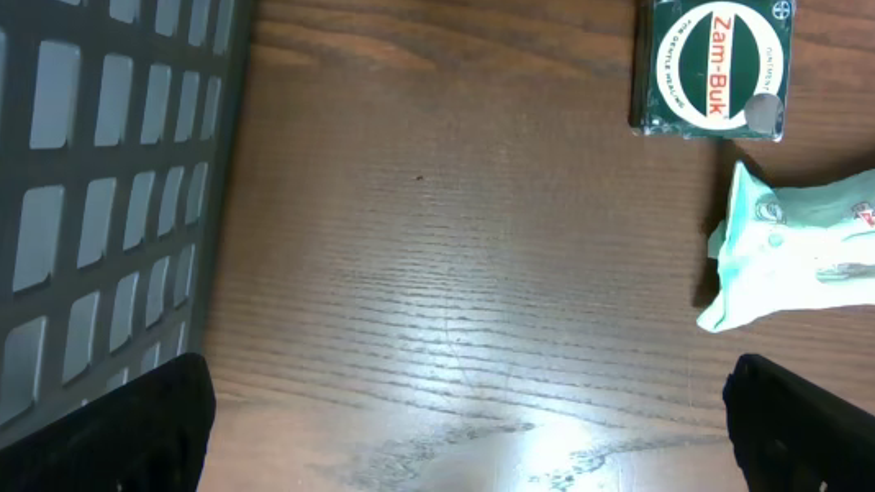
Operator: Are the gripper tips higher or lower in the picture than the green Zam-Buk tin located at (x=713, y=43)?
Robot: lower
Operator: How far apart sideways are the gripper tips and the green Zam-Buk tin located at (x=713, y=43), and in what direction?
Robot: right: 11 centimetres
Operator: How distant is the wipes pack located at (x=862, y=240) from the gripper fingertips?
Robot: 21 centimetres
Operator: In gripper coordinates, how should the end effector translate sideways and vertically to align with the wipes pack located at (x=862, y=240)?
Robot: right: 17 centimetres / down: 4 centimetres
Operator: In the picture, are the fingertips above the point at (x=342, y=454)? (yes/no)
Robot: yes
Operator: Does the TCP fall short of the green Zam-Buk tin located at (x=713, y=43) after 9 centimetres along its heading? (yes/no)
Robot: yes
